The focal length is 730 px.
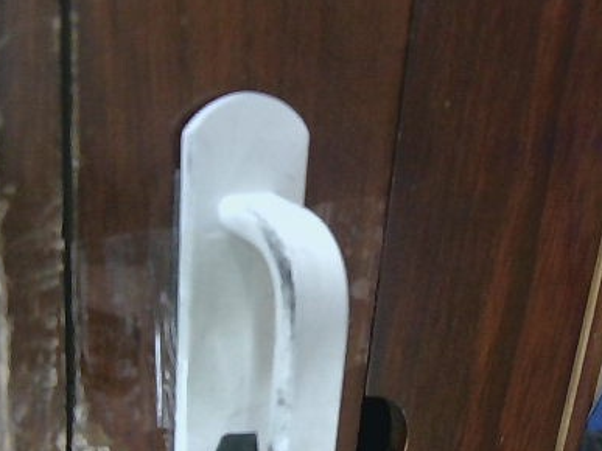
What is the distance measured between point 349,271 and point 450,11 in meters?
0.07

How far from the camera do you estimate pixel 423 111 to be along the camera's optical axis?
18.5cm

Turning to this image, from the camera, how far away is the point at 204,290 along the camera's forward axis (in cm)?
15.9

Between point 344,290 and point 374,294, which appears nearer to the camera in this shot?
point 344,290

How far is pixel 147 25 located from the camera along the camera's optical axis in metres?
0.14

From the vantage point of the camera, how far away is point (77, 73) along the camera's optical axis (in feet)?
0.45

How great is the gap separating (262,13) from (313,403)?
80 mm

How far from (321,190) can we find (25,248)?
0.217ft

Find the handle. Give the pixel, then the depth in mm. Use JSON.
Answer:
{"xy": [285, 375], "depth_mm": 139}

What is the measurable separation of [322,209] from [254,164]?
25 mm

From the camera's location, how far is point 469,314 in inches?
8.48

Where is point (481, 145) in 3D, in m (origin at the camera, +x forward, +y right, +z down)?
(0.200, 0.050, -0.022)

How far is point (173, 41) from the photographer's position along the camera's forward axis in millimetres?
146

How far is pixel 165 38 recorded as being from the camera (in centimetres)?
14.5

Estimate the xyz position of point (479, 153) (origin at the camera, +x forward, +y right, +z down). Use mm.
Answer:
(200, 50, -20)

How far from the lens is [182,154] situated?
151 mm

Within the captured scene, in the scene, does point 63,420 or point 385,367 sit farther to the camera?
point 385,367
